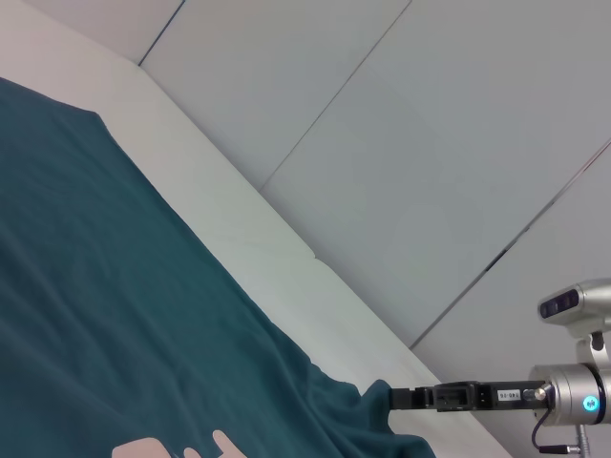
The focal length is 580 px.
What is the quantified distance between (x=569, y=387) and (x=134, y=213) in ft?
1.350

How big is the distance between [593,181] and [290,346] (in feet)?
1.691

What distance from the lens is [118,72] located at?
1.008 metres

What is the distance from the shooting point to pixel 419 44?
91.5cm

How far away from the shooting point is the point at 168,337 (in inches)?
16.62

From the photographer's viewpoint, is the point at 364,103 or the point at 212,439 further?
the point at 364,103

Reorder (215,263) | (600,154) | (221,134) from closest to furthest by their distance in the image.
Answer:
(215,263) → (600,154) → (221,134)

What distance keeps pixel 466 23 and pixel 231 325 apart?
0.629 meters

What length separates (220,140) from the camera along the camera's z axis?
3.534 ft

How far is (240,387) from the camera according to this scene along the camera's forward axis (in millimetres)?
429

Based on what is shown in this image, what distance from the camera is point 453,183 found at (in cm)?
87.7

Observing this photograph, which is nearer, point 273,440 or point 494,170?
point 273,440

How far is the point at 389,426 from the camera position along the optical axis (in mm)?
573

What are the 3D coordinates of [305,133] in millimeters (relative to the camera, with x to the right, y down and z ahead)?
(10, -172, 1000)

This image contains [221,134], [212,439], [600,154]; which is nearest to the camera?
[212,439]

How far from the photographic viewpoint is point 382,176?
929 mm

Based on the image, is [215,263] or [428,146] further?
[428,146]

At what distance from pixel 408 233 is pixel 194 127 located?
1.444 ft

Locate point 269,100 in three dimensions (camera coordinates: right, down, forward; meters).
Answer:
(-0.053, -0.235, 1.036)

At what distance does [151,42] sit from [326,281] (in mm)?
627

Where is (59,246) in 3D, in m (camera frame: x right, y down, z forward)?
(-0.173, 0.010, 0.422)

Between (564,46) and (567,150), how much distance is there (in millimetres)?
147

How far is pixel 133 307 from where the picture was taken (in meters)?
0.422
